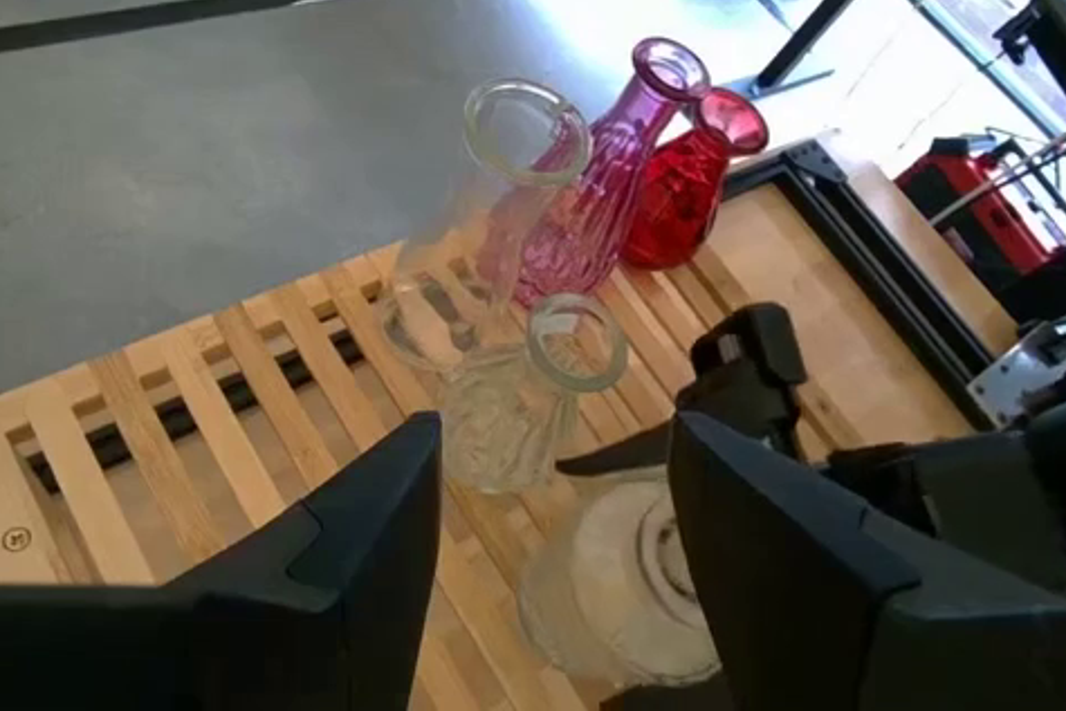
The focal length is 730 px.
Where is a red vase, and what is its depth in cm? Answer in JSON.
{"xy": [683, 176], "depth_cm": 38.8}
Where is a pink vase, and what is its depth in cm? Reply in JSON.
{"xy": [577, 238], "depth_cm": 36.2}
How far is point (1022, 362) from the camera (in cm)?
74.9
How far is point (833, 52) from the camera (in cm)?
268.9
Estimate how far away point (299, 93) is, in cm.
178.2
